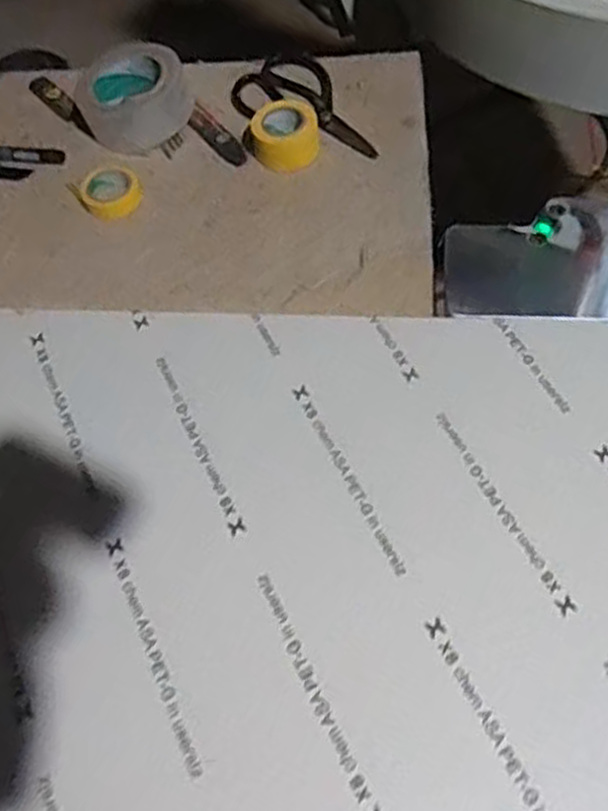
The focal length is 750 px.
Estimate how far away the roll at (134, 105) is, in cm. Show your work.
Edge pixels: (86, 123), (184, 68)
Physical span ≈ 11.8 cm
Apparent span = sqrt((184 - 86)^2 + (123 - 68)^2) = 112 px
Depth = focal length * physical span / apparent span = 750 * 11.8 / 112 = 79.0 cm
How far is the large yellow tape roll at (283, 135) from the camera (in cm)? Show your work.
Edge pixels: (283, 99), (283, 173)
Physical span ≈ 7.5 cm
Apparent span = 173 - 99 = 74 px
Depth = focal length * physical span / apparent span = 750 * 7.5 / 74 = 76.0 cm
